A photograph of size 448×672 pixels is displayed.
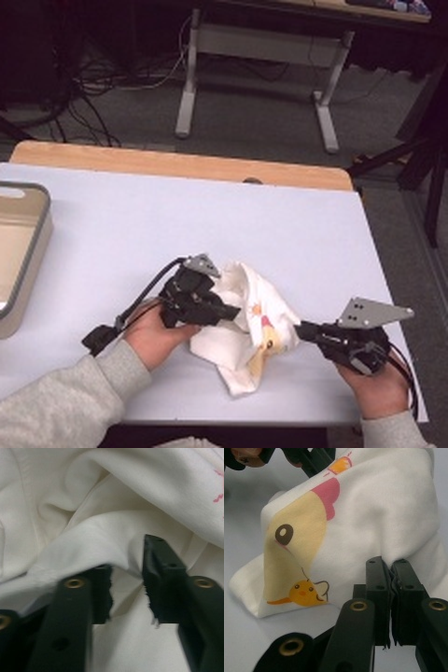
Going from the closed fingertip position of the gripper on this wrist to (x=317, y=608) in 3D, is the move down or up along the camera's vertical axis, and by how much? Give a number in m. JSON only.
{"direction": "down", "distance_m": 0.033}

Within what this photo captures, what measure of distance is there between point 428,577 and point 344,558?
0.185ft

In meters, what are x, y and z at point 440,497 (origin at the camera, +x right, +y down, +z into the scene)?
(0.127, -0.077, 0.228)

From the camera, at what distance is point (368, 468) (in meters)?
0.12

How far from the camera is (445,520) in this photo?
0.675 ft

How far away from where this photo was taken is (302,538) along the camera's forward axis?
117 millimetres

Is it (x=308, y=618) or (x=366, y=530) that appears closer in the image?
(x=366, y=530)

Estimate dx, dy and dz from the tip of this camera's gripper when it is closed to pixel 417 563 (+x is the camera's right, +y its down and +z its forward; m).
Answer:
(0.023, -0.004, 0.009)

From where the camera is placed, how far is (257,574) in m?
0.18

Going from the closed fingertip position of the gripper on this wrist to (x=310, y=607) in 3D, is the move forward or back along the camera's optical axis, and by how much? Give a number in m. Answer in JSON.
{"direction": "forward", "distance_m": 0.063}

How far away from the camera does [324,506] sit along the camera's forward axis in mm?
121

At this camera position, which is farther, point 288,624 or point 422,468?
point 288,624

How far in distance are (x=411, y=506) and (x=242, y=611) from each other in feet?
0.51

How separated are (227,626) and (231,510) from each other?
5.77 inches

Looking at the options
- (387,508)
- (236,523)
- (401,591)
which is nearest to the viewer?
(401,591)

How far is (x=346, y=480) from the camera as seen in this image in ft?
0.39

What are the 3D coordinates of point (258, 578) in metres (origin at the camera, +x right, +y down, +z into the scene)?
(-0.063, 0.015, 0.182)

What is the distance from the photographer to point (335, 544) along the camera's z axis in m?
0.11

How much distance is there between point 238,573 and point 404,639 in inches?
6.22

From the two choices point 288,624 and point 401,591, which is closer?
point 401,591

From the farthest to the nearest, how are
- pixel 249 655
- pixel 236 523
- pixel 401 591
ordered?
pixel 236 523 > pixel 249 655 > pixel 401 591

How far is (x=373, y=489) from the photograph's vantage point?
0.12 metres

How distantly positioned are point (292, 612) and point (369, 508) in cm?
10.6

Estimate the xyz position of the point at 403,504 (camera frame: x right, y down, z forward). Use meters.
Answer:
(0.038, -0.031, 0.110)

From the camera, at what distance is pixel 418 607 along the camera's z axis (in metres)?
0.07

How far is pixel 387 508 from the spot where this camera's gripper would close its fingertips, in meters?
0.04
